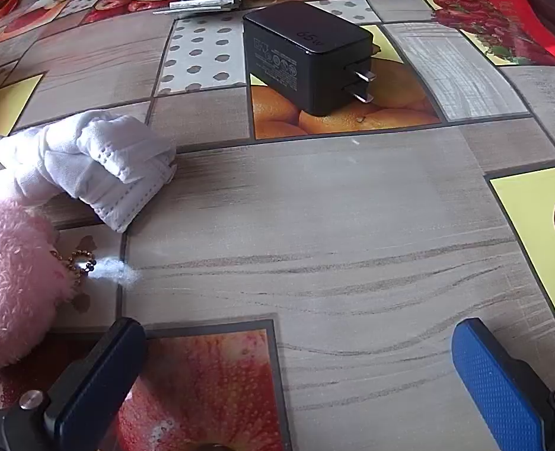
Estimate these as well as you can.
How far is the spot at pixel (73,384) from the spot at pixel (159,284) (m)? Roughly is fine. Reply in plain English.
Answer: Taking depth into account, the spot at pixel (73,384) and the spot at pixel (159,284) are 0.06 m apart.
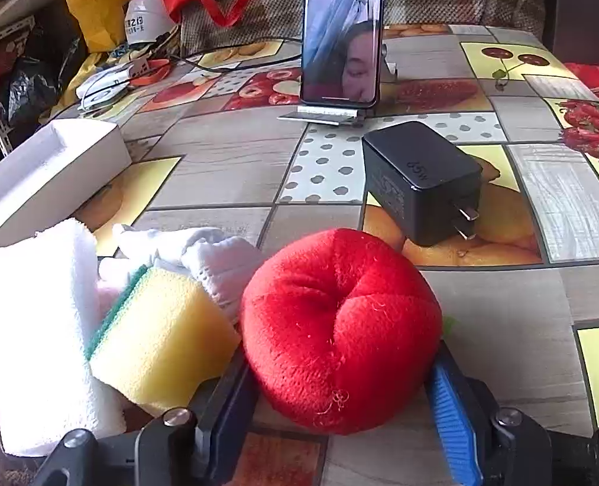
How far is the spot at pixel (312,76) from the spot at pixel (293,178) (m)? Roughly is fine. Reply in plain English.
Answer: Taking depth into account, the spot at pixel (312,76) and the spot at pixel (293,178) are 0.11 m apart.
